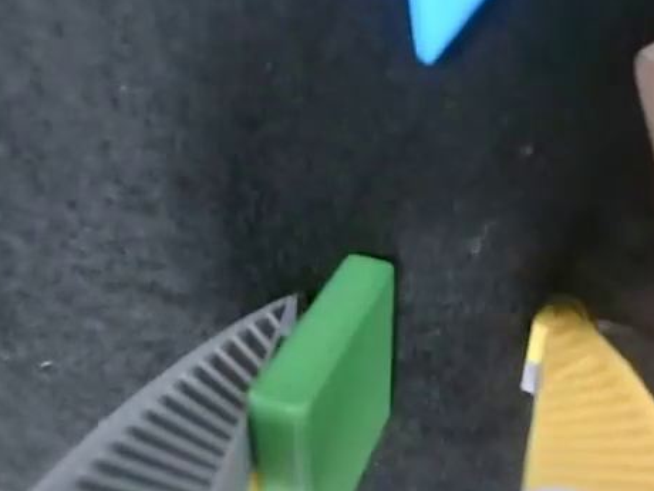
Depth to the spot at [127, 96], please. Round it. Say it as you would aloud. Four inches
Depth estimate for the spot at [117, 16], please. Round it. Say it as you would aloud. Four inches
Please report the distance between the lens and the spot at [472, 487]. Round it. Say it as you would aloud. Six inches
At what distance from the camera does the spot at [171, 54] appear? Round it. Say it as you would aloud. Four inches
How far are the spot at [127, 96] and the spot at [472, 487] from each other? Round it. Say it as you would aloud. Four inches
